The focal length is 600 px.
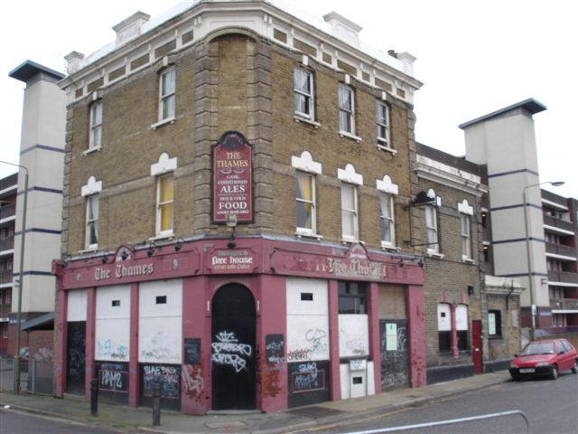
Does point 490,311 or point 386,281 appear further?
point 490,311

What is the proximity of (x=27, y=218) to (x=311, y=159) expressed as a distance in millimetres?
27745

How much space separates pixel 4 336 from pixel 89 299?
3336 cm

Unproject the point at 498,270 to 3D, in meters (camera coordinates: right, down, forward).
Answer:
(16.23, 4.15, 46.28)

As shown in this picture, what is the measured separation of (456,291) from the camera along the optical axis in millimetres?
23766

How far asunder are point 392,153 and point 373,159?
1.27 meters

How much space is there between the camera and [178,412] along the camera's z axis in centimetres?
1586

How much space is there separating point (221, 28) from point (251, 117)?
2739mm

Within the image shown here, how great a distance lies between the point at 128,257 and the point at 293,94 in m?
7.00

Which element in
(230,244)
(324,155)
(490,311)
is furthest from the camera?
(490,311)

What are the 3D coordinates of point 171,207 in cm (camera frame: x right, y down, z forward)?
(-347, -28, 1762)

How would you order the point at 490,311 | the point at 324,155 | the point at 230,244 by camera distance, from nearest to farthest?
the point at 230,244
the point at 324,155
the point at 490,311

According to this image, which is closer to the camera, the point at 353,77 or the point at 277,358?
the point at 277,358

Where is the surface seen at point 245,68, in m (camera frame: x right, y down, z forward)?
(-1.23, -4.17, 16.81)

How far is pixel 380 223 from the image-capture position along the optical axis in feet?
67.4

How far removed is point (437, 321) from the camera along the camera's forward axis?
2255 centimetres

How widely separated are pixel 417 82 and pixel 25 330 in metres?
18.3

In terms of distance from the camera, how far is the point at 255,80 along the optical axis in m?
16.7

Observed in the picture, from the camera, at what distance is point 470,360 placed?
2406cm

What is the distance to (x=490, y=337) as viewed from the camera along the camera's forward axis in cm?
2567

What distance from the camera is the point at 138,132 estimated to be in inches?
741

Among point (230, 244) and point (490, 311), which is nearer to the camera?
point (230, 244)

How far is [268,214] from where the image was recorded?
16.2 m
